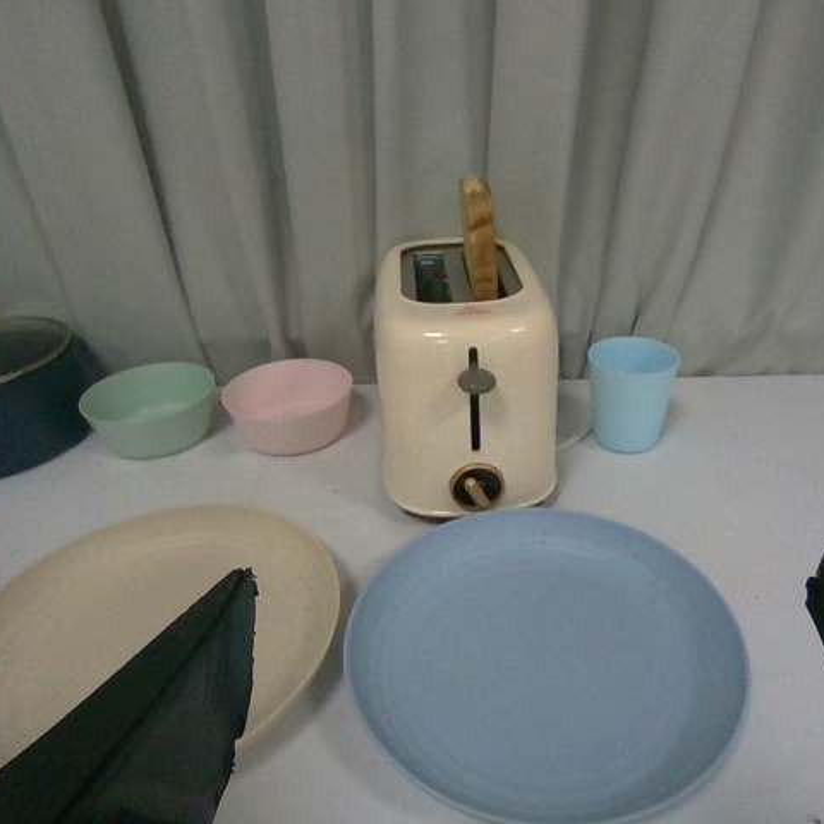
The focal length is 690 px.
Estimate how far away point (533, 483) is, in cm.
51.5
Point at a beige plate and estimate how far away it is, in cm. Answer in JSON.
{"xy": [107, 627], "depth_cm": 43.4}
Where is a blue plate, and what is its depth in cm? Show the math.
Position in the image: (545, 658)
Endpoints: (347, 666), (749, 666)
Size in pixels = 749 - 347 = 402 px
True size ≈ 21.9 cm
Depth = focal length × true size / size in pixels = 690 × 21.9 / 402 = 37.6 cm
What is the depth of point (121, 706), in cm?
7.1
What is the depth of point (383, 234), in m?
0.619
